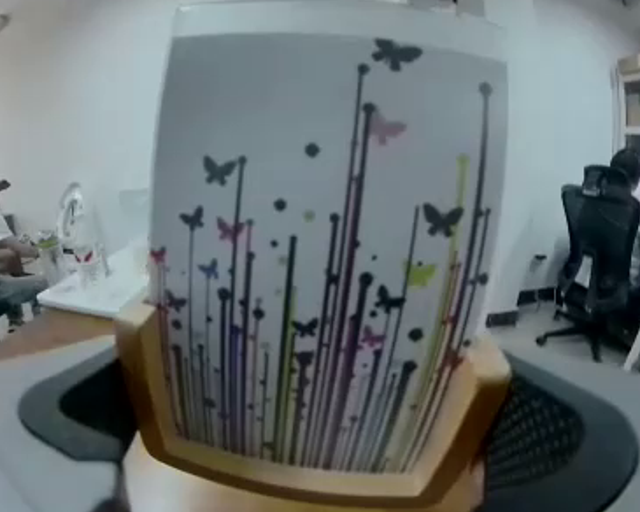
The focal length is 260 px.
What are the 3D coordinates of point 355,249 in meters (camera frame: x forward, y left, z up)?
(0.079, -0.010, 0.002)

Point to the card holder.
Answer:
[305,483]

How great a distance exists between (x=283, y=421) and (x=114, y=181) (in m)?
2.210

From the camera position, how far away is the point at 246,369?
95 millimetres

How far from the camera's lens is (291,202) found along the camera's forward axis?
75 mm

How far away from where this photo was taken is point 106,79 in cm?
134.2

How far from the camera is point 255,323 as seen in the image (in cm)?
8.9

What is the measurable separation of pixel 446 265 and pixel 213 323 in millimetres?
80

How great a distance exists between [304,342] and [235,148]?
0.220ft

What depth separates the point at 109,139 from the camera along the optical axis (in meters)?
1.492

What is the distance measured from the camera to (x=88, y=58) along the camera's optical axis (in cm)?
126.8

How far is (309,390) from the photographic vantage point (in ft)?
0.315

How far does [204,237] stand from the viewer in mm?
80

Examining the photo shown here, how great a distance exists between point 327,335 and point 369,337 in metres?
0.014

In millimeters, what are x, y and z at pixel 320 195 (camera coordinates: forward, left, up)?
(74, 0, 17)

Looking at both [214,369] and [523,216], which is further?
[523,216]

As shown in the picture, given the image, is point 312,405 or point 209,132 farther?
point 312,405

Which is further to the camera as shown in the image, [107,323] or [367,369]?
[107,323]
